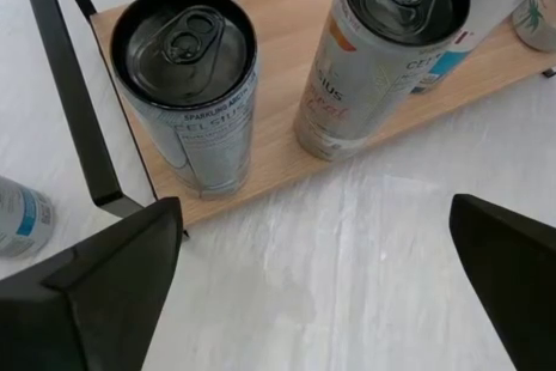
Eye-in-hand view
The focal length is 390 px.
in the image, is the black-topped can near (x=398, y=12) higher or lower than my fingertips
The black-topped can near (x=398, y=12) is higher in the image.
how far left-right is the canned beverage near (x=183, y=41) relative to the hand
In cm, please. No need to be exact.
Maybe 5 cm to the left.
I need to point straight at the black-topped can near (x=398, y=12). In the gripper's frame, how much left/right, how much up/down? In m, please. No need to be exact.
Move the gripper 0.04 m to the right and 0.06 m up.
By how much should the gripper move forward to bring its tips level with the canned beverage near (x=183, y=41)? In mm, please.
Something like 58 mm.
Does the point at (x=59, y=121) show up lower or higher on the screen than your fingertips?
In the image, the point at (x=59, y=121) appears higher than the fingertips.
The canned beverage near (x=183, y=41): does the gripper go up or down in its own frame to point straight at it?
For pointing at the canned beverage near (x=183, y=41), the required vertical shift in the gripper's own frame is up.
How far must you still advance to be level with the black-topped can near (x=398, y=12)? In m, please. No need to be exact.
0.08 m along the approach axis.
